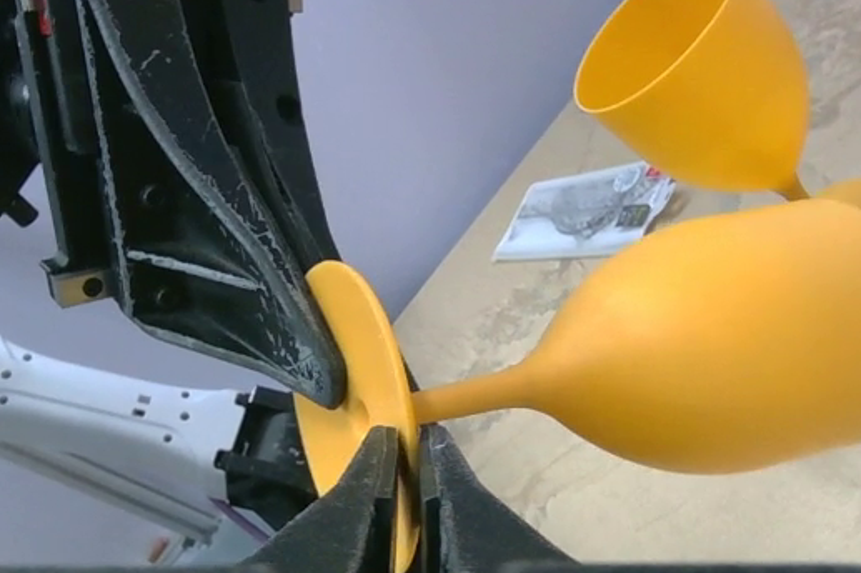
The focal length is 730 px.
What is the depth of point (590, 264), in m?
0.546
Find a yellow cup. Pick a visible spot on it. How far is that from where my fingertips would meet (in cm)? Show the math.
Where the fingertips would meet: pixel (408, 437), depth: about 15.0 cm
Yellow cup: pixel (690, 80), depth: about 28.4 cm
Forward = object depth - fingertip depth = 28.4 - 15.0 = 13.4 cm
Right of the fingertips: about 11.0 cm
Down from the fingertips: about -12.7 cm
Total distance = sqrt(forward^2 + right^2 + down^2) = sqrt(13.4^2 + 11.0^2 + (-12.7)^2) = 21.5 cm
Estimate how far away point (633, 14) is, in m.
0.338
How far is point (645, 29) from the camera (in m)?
0.340
